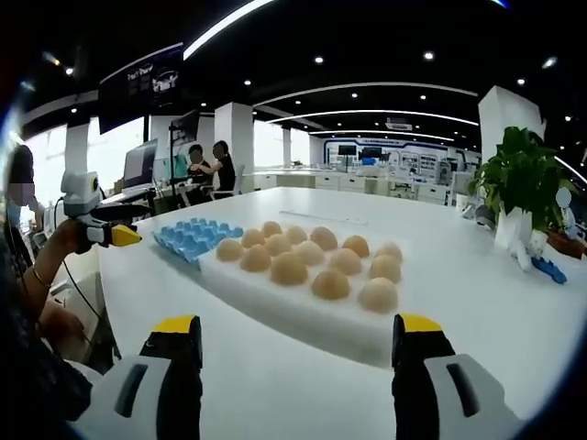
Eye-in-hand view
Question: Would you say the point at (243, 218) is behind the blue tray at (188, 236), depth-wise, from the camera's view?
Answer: yes

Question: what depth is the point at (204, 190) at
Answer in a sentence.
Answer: The depth is 8.4ft.

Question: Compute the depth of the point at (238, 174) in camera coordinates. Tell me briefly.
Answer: 7.7ft, roughly.

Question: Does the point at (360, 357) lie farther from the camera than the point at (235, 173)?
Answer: no

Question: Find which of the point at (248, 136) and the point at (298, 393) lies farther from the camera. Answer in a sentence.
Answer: The more distant is the point at (248, 136).

